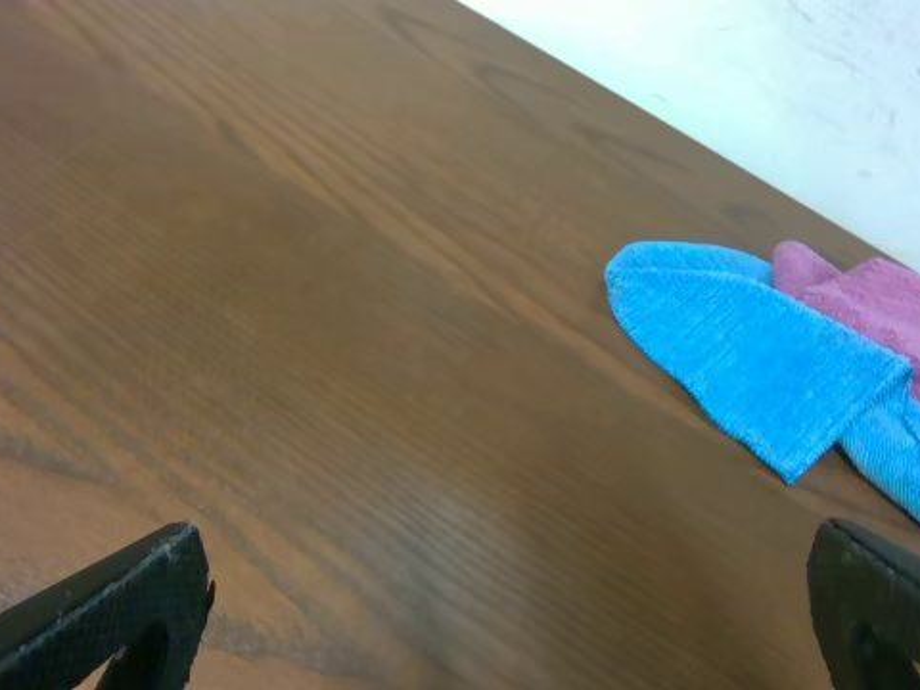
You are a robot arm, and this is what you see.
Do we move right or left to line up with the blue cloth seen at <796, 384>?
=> Right
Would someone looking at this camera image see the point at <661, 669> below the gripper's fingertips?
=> Yes
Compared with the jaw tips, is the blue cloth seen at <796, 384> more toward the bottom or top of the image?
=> Top
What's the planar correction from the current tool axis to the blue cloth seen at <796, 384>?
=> 162 millimetres right / 91 millimetres down
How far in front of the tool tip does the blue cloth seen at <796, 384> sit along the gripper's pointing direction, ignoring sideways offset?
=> Around 230 millimetres
